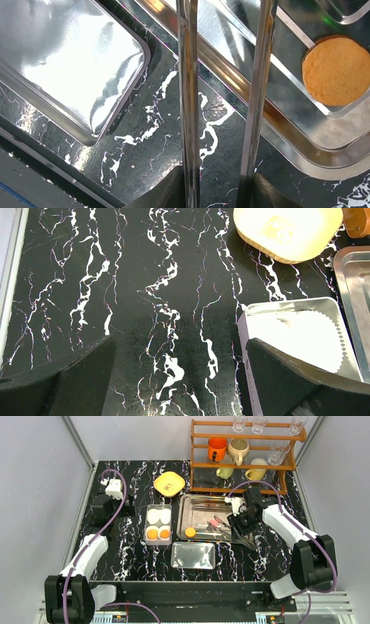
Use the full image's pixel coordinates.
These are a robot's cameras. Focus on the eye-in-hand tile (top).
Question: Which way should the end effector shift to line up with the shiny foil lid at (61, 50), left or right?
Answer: left

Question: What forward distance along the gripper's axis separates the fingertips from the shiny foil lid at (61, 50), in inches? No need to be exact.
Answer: 5

